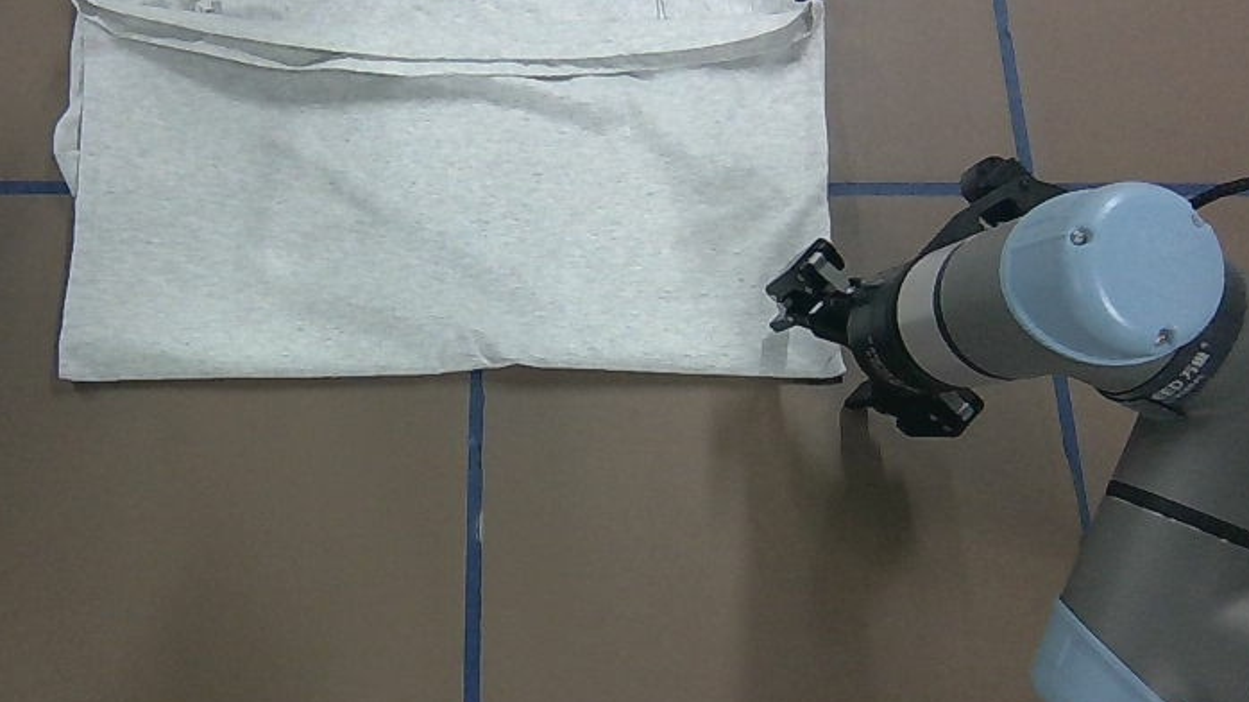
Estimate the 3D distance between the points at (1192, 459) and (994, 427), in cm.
28.4
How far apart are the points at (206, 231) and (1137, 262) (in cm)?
59.2
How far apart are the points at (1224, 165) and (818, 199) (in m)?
0.31
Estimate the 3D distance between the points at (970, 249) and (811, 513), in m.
0.27
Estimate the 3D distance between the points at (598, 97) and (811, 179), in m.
0.16
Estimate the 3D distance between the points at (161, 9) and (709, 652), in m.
0.59
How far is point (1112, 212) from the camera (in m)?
0.52
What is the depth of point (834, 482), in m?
0.83
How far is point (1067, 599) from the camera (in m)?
0.59
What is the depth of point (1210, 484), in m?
0.55
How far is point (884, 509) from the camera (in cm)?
82.2
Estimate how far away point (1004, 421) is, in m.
0.84
